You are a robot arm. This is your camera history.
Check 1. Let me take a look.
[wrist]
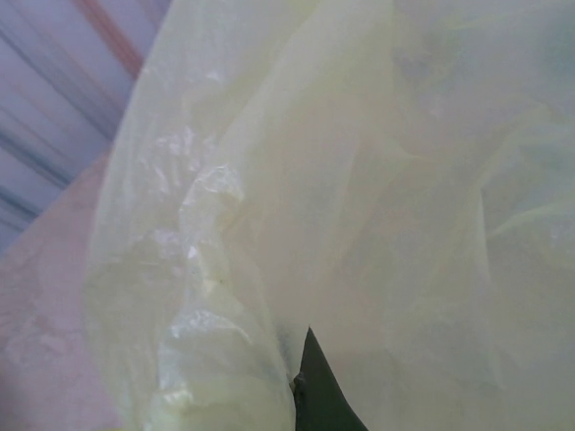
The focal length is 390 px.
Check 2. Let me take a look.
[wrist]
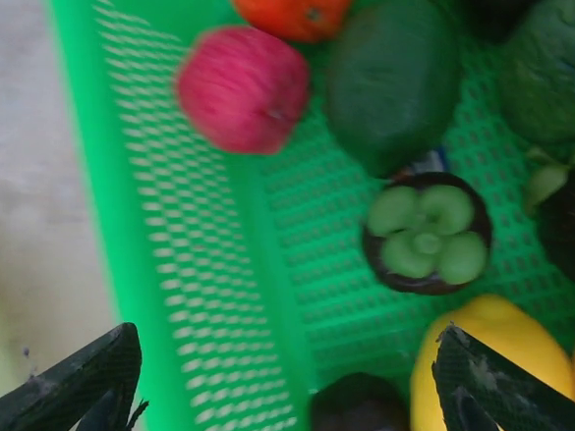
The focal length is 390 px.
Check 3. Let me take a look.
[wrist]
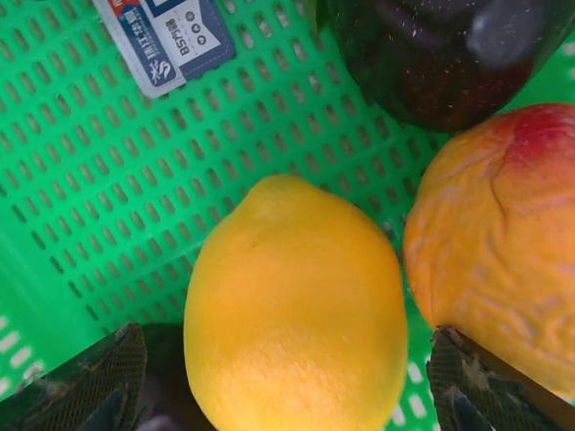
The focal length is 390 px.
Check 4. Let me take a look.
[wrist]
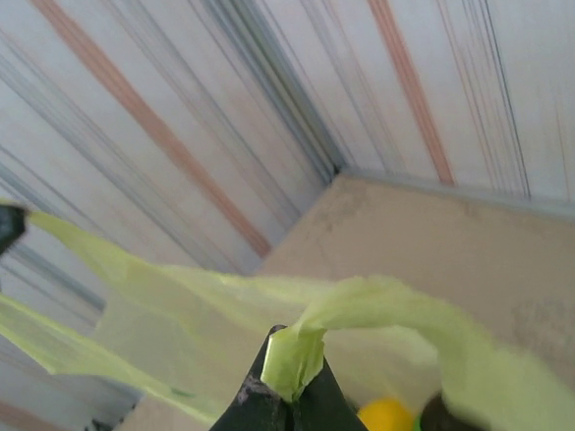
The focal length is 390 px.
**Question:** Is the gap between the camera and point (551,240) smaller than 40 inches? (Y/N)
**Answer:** Y.

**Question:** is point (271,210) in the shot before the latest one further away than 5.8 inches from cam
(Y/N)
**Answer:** N.

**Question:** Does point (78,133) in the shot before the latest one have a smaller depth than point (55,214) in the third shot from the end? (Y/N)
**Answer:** Y.

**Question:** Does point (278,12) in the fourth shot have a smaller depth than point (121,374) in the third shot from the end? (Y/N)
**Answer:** N.

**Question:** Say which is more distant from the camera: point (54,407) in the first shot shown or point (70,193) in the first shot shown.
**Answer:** Point (70,193) in the first shot shown.

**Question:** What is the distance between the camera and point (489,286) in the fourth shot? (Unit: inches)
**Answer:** 19.8 inches.

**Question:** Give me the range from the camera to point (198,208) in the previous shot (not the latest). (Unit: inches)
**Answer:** 5.6 inches.

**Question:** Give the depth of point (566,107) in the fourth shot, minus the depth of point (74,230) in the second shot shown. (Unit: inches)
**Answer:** 6.2 inches.

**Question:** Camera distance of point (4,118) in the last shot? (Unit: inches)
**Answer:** 22.3 inches.

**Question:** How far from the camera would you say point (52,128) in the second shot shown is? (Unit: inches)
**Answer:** 11.7 inches.

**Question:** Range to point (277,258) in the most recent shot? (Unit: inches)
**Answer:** 30.6 inches.

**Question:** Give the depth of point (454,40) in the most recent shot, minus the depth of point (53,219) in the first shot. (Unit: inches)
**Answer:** -3.3 inches.

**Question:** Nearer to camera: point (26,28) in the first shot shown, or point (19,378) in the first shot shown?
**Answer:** Point (19,378) in the first shot shown.

